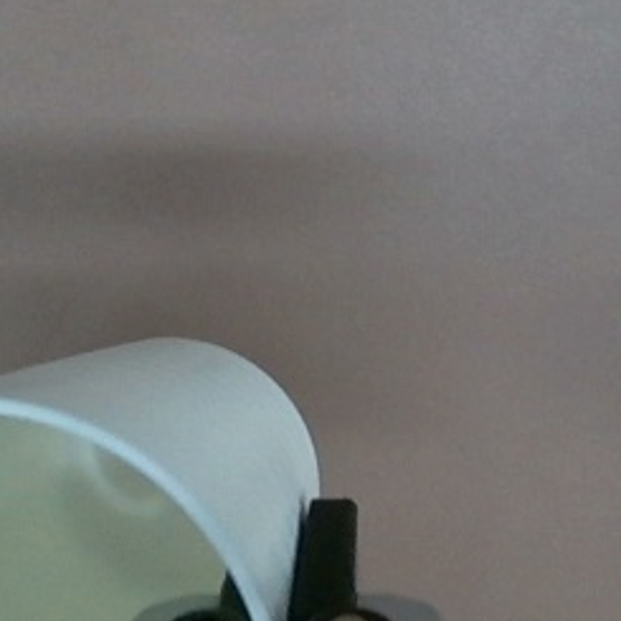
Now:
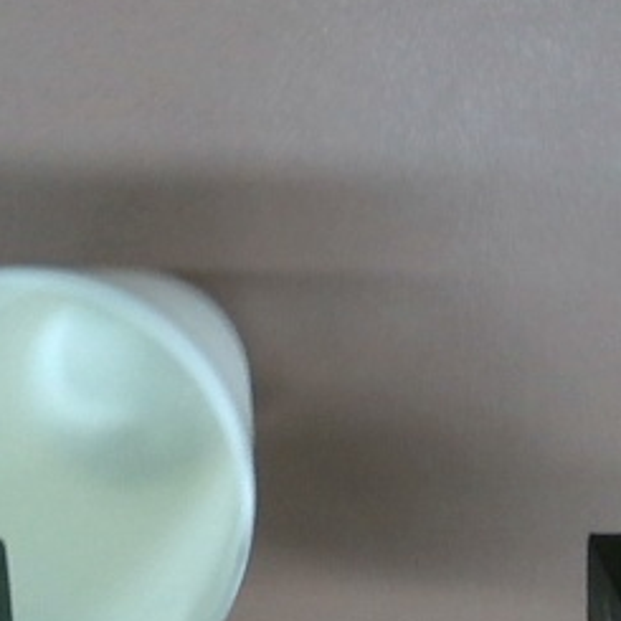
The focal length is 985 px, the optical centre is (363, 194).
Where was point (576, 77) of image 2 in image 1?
out of view
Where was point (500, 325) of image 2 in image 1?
[576, 223]
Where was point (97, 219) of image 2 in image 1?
[306, 162]
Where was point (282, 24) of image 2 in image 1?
[425, 27]
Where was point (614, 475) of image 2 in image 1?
out of view
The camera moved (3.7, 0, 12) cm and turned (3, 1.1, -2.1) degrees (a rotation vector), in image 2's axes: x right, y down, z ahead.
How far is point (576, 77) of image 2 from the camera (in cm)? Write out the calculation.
In image 1: out of view, so can't triangulate
Depth by eye ≈ 23.4 cm
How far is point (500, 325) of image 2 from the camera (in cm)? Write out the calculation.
In image 1: (576, 223)
Lens distortion: small
With the camera's turn undone = (576, 223) rotated by (-3, -1.1, 2.1) degrees = (555, 282)
Disparity in x = 555 - 500 = 55 px
Pixels from centre = 555 - 363 = 192 px
Depth = (focal length * move right - pixels from centre * move ahead) / disparity = (985 * 3.7 - 192 * 12) / 55 = (3644.5 - 2304) / 55 = 1340.5 / 55 = 24.4 cm
